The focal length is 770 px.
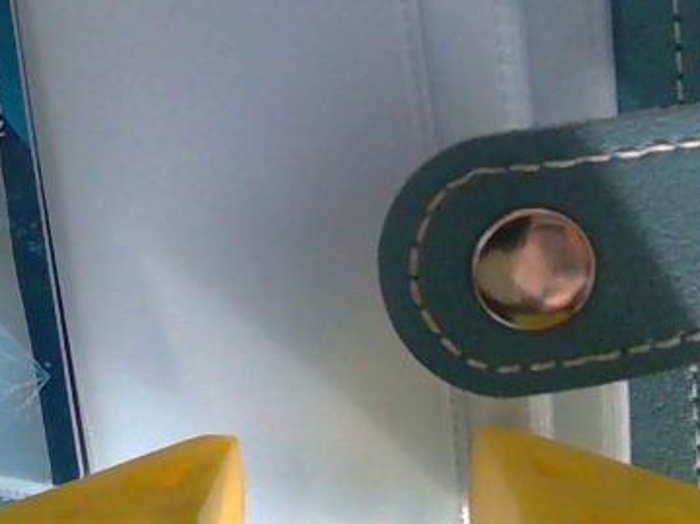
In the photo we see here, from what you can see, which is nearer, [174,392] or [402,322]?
[402,322]

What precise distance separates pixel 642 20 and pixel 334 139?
0.121 feet

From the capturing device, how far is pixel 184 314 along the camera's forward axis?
107 millimetres

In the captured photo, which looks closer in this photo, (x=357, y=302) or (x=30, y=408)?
(x=357, y=302)

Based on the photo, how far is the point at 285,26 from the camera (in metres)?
0.092

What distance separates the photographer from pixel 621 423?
3.50 inches

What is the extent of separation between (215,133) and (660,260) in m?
0.058

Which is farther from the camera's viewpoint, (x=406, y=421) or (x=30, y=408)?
(x=30, y=408)

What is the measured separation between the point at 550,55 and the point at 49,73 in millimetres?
70

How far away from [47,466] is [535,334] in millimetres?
89

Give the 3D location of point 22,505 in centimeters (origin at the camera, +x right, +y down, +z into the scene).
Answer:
(-3.1, 2.3, 7.5)

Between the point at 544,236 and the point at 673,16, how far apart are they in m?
0.031

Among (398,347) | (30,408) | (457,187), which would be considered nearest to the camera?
(457,187)

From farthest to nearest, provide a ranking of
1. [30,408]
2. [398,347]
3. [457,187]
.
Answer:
1. [30,408]
2. [398,347]
3. [457,187]

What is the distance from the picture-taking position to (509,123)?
0.084m

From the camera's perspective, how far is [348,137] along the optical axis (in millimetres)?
92

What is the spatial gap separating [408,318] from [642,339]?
0.020 metres

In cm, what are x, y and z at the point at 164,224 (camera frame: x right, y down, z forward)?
(-2.5, -0.5, 10.5)

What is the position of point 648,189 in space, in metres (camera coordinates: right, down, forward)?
(0.025, -0.006, 0.064)

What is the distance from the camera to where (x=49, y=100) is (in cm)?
10.8

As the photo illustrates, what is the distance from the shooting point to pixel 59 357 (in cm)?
11.8

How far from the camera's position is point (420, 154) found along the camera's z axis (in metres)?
0.089

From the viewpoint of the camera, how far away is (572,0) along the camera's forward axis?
0.258ft
